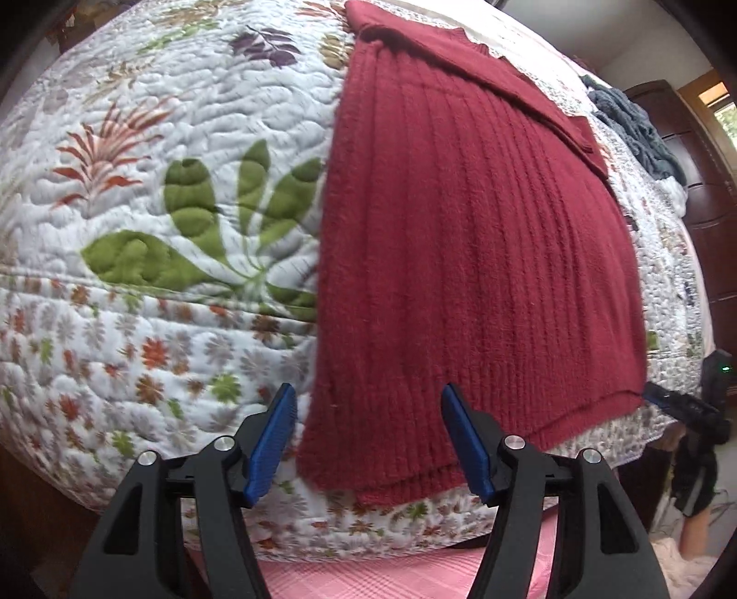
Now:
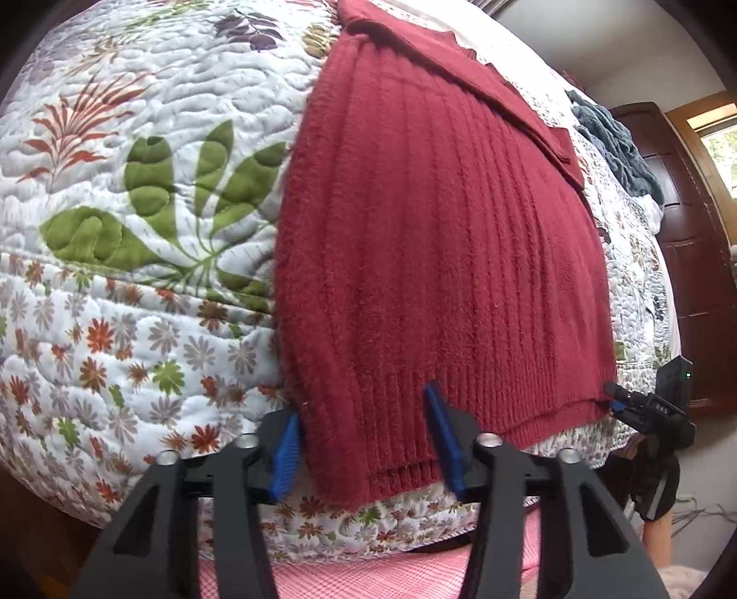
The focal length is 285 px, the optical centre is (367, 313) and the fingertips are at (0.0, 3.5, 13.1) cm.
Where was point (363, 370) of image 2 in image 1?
[412, 371]
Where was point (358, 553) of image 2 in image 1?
[404, 548]
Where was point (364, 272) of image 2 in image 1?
[408, 278]
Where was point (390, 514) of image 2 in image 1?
[436, 510]
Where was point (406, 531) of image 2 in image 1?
[450, 526]
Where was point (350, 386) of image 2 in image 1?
[388, 390]
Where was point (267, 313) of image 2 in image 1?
[317, 323]
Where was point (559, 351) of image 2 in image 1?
[594, 344]
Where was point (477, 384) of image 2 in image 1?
[518, 380]
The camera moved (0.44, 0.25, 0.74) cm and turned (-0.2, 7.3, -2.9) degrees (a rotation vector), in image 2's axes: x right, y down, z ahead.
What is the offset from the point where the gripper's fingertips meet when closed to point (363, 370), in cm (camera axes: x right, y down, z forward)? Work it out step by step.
Match in image 1: (412, 371)
Lens distortion: small
With the camera's turn undone = (412, 371) rotated by (0.2, -7.3, 2.9) degrees = (372, 371)
Disparity in x = 372 − 363 = 9 px, too small to triangulate
Depth by eye ≈ 13.1 cm
Right of the camera = (x − centre x) × depth ÷ focal length = (363 − 367) × 13.1 ÷ 285 = -0.2 cm
Down from the camera = (y − centre y) × depth ÷ focal length = (370 − 313) × 13.1 ÷ 285 = 2.6 cm
From the fingertips = (right, down, depth) − fingertips = (-0.2, 2.6, 13.1) − (0.0, 3.5, 13.1) = (-0.2, -0.9, 0.0) cm
Between the fingers? yes
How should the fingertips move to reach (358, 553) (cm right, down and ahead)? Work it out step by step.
Match in image 1: (404, 548)
Lens distortion: too large to triangulate
Depth by eye ≈ 11.4 cm
Right of the camera ≈ -0.5 cm
Down from the camera ≈ 13.1 cm
From the fingertips = (right, down, depth) − fingertips = (-0.5, 13.1, 11.4) − (0.0, 3.5, 13.1) = (-0.5, 9.6, -1.7) cm
Between the fingers? no
